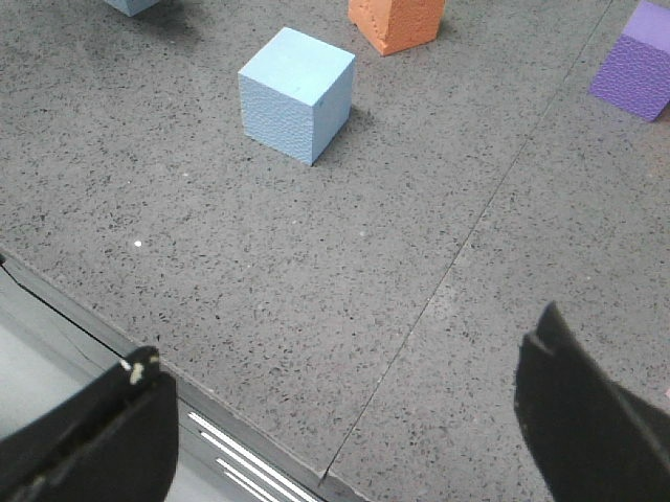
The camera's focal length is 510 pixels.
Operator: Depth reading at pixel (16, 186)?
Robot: 14.0 inches.
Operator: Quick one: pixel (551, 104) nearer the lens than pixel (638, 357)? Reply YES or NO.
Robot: NO.
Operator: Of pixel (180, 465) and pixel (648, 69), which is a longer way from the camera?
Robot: Pixel (180, 465).
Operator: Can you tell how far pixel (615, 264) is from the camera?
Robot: 14.0 inches.
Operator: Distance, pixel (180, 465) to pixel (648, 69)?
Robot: 39.6 inches.
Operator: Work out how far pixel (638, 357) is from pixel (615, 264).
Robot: 2.6 inches.
